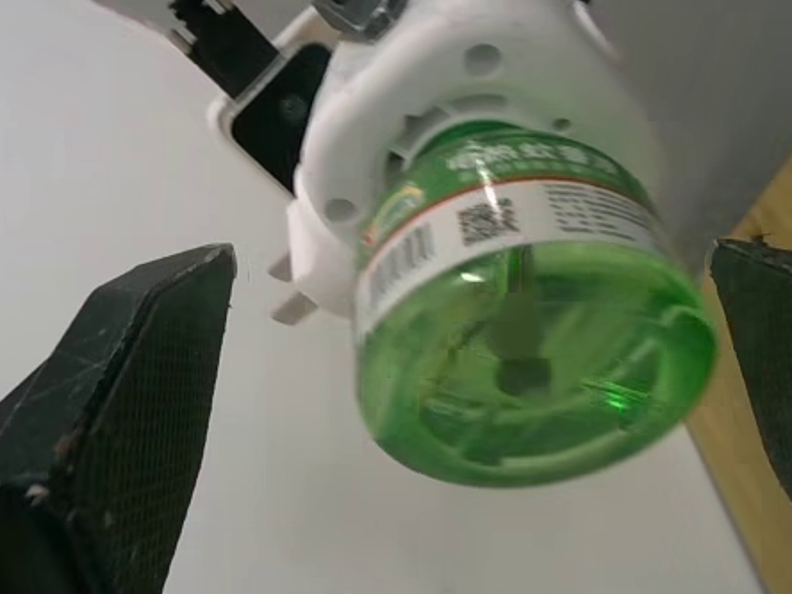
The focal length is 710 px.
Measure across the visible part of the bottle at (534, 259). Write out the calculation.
Actual size ~ 5.1 cm
Edges: (534, 132), (534, 484)
Apparent size = 484 - 132 = 352 px
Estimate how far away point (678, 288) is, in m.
0.091
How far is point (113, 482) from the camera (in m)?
0.064
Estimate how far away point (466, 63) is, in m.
0.116
